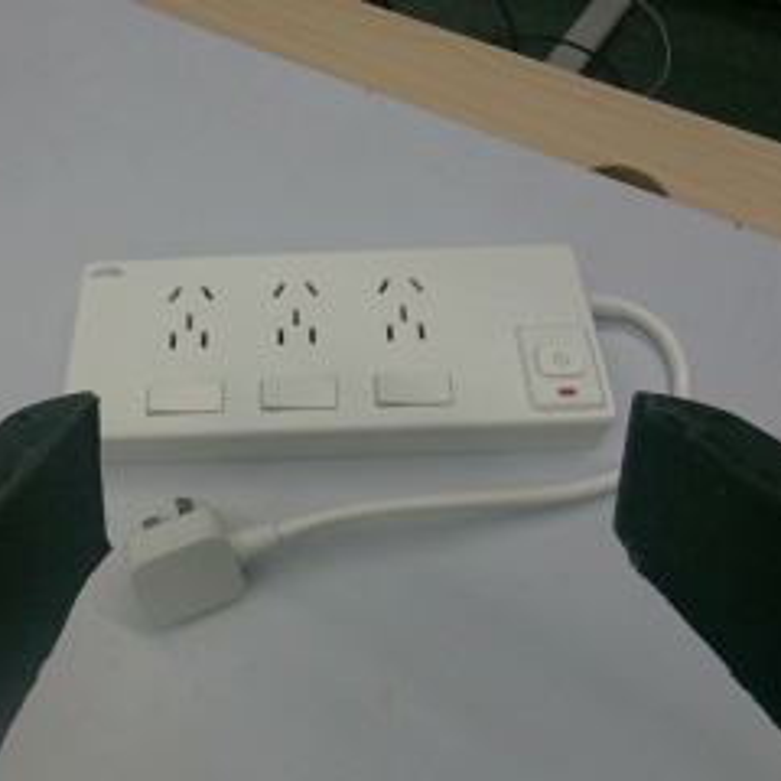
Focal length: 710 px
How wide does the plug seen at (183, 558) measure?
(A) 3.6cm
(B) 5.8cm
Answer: A
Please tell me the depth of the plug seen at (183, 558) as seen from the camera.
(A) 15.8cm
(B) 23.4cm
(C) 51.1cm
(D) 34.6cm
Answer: B
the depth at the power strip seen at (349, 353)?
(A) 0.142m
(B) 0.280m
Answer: B
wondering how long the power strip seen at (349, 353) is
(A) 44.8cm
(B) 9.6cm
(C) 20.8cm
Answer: C
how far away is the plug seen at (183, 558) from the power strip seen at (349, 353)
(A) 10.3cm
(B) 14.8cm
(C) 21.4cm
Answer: A
